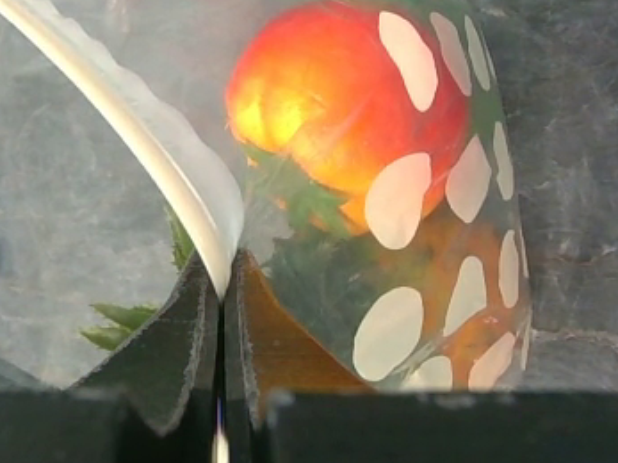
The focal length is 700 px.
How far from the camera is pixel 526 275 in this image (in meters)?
0.33

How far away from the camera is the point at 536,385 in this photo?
0.35 meters

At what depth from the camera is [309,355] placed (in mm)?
91

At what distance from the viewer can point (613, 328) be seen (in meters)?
0.33

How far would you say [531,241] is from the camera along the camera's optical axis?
1.113 feet

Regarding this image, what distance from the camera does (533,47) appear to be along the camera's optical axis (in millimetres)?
325

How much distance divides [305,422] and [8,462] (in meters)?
0.01

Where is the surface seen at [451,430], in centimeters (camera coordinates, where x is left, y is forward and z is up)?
(-0.7, 3.5, -0.9)

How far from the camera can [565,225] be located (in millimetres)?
331

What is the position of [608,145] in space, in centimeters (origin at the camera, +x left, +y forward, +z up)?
(-13.0, 31.7, 3.8)

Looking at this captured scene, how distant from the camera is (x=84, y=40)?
0.422 ft

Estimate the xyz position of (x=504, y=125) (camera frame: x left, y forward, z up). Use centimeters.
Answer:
(-8.9, 32.5, 4.9)

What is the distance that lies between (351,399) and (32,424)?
15 mm

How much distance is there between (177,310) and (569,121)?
0.26 metres

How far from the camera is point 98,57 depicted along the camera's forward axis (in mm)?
127

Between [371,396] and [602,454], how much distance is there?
11 millimetres

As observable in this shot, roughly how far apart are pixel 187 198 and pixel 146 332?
3.4 cm
